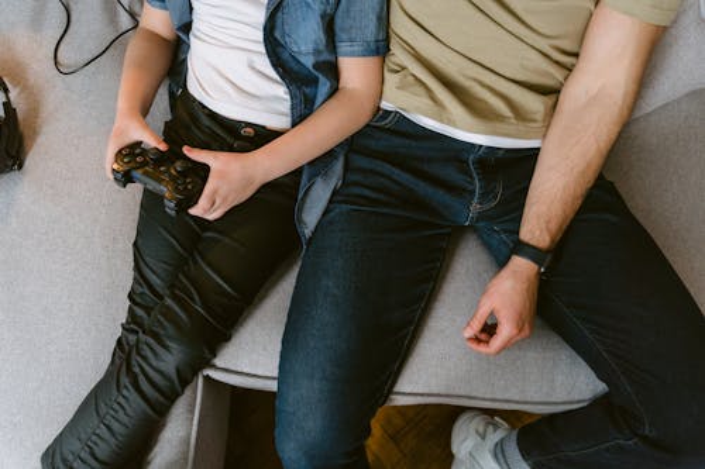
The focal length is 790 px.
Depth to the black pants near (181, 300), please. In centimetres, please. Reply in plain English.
The depth of the black pants near (181, 300) is 131.8 centimetres.
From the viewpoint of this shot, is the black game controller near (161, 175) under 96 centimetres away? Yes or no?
no
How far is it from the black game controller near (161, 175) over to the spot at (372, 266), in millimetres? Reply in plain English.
Measured in 3D, the distance from the black game controller near (161, 175) to the spot at (372, 266) is 373 millimetres.
